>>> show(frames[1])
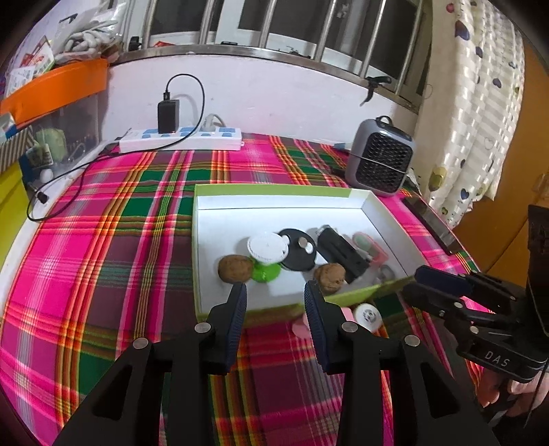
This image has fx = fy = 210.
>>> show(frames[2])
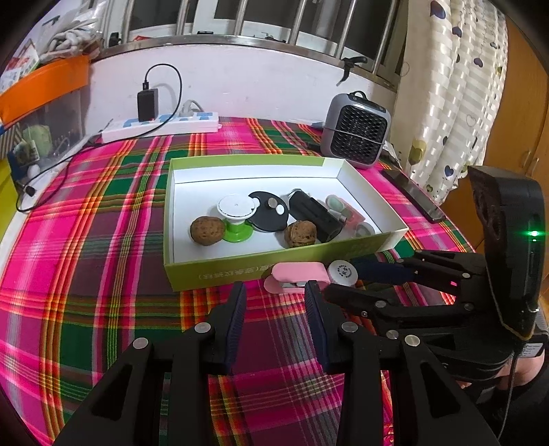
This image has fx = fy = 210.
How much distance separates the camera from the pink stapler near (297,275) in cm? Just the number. 15
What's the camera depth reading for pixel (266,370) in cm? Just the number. 12
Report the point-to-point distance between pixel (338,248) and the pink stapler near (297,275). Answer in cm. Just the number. 5
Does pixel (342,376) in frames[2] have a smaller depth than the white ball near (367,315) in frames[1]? Yes
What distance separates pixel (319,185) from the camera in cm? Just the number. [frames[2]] 29
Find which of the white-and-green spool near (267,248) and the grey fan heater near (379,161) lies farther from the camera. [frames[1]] grey fan heater
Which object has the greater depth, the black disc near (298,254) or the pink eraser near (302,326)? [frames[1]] black disc
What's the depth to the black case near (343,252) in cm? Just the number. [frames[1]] 20
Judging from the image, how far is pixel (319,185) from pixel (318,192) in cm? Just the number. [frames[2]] 2
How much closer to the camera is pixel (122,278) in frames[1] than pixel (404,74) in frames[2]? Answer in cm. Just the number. 22
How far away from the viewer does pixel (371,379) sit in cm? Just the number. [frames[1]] 5
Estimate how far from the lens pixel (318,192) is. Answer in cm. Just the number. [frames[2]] 28
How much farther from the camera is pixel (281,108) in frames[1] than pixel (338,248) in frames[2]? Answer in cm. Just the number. 28
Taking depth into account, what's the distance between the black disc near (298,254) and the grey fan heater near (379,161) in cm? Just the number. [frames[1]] 24
